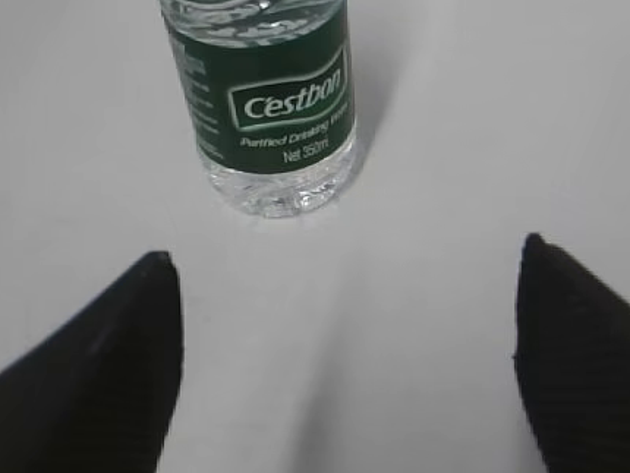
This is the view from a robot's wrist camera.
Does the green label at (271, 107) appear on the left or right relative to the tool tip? Left, that's it.
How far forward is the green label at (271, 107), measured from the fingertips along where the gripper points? Around 4.4 in forward.
